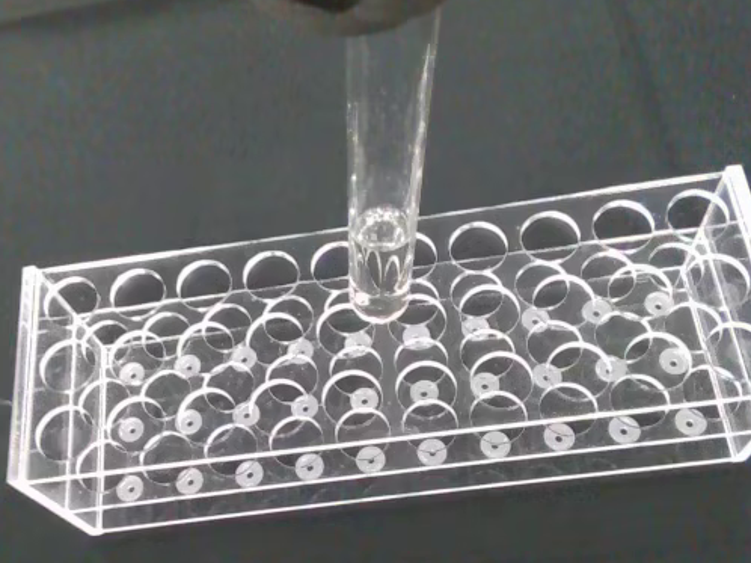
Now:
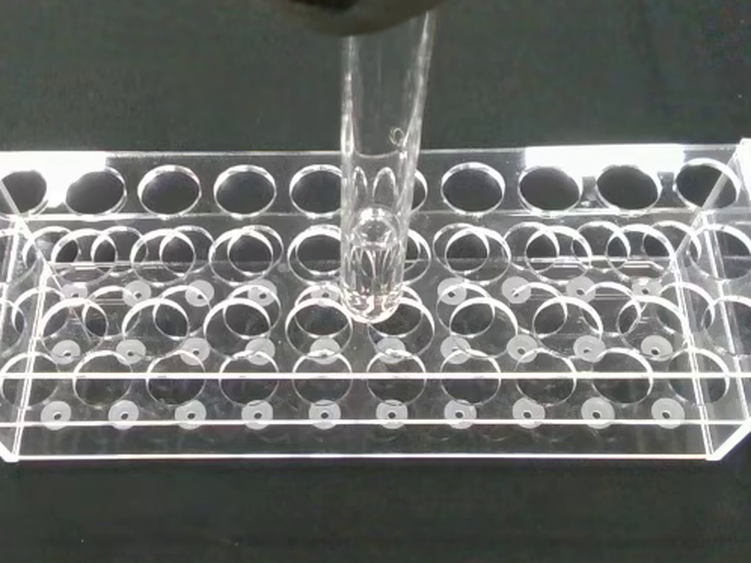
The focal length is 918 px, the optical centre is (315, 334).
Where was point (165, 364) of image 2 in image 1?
[220, 437]
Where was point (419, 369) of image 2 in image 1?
[451, 415]
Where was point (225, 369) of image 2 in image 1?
[274, 435]
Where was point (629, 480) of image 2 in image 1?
[661, 490]
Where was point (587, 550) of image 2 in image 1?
[628, 561]
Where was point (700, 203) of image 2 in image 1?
[695, 227]
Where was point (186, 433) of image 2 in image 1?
[247, 495]
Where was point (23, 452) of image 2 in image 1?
[105, 526]
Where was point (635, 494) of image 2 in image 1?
[668, 502]
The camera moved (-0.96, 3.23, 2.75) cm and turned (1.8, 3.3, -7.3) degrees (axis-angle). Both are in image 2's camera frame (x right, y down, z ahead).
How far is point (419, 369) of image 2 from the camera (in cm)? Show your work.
In image 1: (451, 415)
Lens distortion: small
With the camera's turn undone = (451, 415) rotated by (-1.8, -3.3, 7.3) degrees = (385, 457)
Parallax in y = 457 - 369 = 88 px
Pixels from centre = 457 - 334 = 123 px
Depth = (focal length × move down - pixels from centre × move ahead) / parallax = (918 × 3.23 - 123 × 2.75) / 88 = (2965.14 - 338.25) / 88 = 2626.89 / 88 = 29.9 cm
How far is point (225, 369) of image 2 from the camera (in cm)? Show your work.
In image 1: (274, 435)
Lens distortion: small
With the camera's turn undone = (274, 435) rotated by (-1.8, -3.3, 7.3) degrees = (206, 455)
Parallax in y = 455 - 369 = 86 px
Pixels from centre = 455 - 334 = 121 px
Depth = (focal length × move down - pixels from centre × move ahead) / parallax = (918 × 3.23 - 121 × 2.75) / 86 = (2965.14 - 332.75) / 86 = 2632.39 / 86 = 30.6 cm
